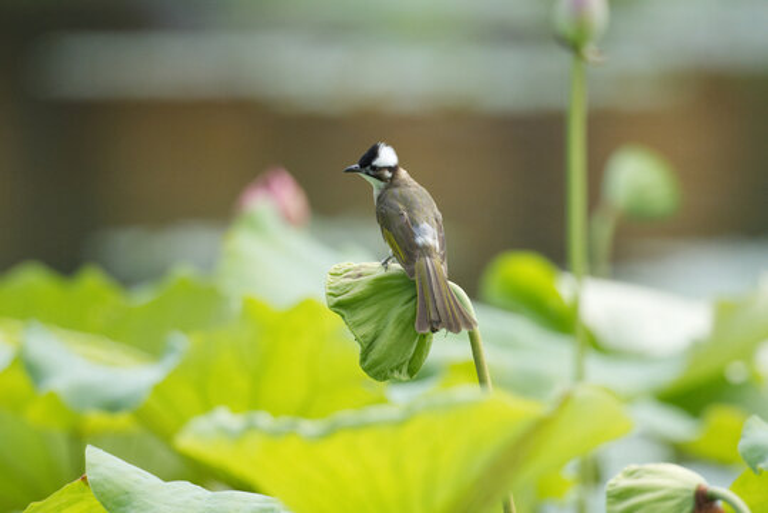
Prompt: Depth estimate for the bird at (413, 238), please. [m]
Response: 1.509 meters, roughly.

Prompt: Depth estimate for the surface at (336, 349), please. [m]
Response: 2.143 meters, roughly.

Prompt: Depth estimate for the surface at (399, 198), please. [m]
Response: 1.553 meters, roughly.

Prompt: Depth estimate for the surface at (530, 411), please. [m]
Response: 1.462 meters, roughly.

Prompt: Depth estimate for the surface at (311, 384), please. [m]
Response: 2.140 meters, roughly.

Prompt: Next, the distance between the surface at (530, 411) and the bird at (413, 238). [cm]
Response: That's roughly 17.8 centimeters.

